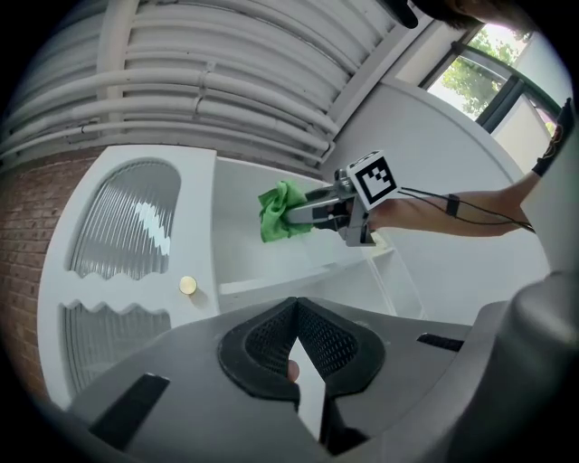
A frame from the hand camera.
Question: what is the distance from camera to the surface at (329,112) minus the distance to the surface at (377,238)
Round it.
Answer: 0.56 meters

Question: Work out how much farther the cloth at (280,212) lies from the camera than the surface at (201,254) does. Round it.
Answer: 0.06 meters

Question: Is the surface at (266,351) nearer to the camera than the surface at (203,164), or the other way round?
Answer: the surface at (266,351)

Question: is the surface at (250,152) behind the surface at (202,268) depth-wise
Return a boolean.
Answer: true

